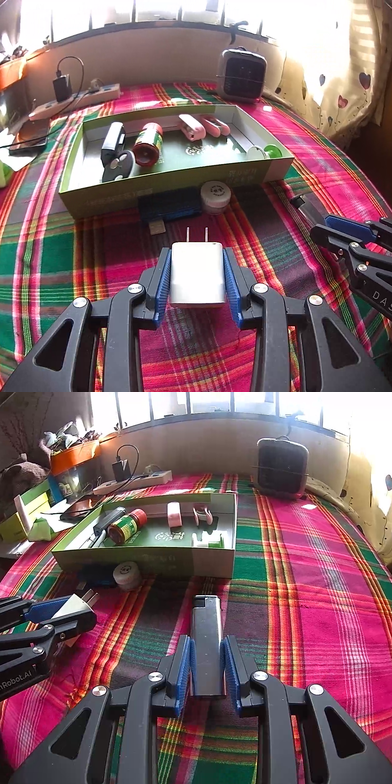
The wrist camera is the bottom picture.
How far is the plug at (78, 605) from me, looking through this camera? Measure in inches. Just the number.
5.4
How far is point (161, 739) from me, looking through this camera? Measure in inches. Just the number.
3.5
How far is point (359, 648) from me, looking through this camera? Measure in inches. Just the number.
4.4
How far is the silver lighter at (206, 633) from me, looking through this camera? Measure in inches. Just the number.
4.8
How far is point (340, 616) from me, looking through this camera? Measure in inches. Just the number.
5.3
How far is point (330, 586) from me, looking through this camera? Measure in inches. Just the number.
6.4
